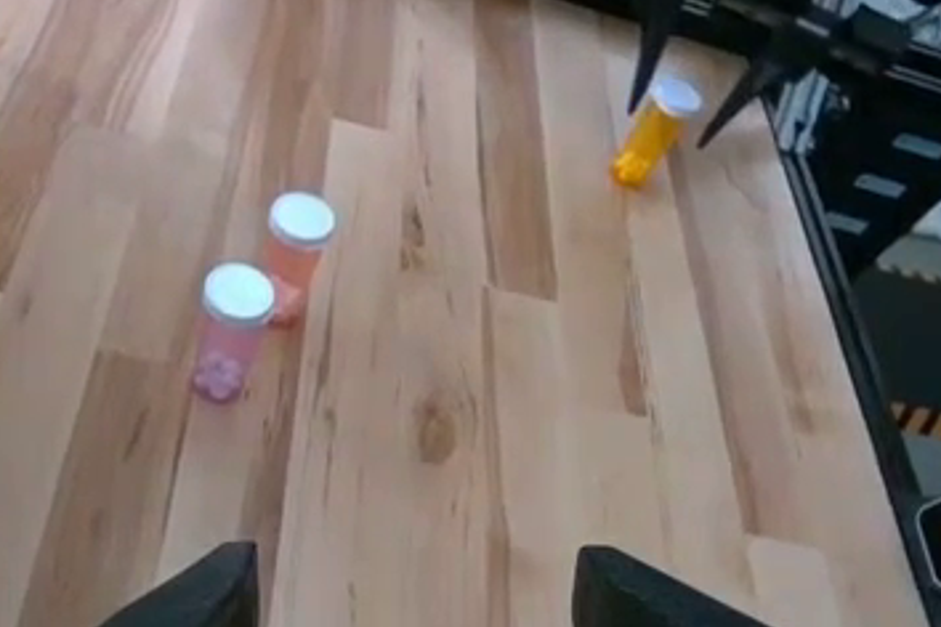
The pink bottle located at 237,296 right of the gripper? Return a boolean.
false
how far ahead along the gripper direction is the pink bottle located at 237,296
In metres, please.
0.224 metres
